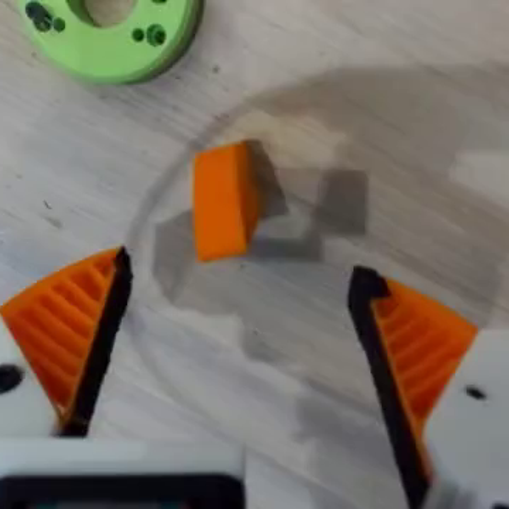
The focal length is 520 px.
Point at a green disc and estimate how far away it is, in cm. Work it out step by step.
Position in the image: (120, 54)
Edge pixels: (34, 41), (190, 41)
Size in the image = 190 − 34 = 156 px
Real size ≈ 7.7 cm
Depth = focal length × real size / size in the image = 520 × 7.7 / 156 = 25.7 cm
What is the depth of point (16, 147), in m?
0.29
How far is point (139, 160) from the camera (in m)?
0.28
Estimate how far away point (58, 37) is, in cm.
25.3
